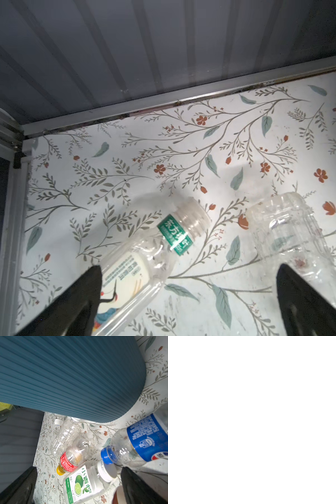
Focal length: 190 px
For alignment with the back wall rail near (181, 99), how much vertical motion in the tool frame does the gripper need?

Up by 0.04 m.

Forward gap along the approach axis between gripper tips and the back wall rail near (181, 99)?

0.27 m.

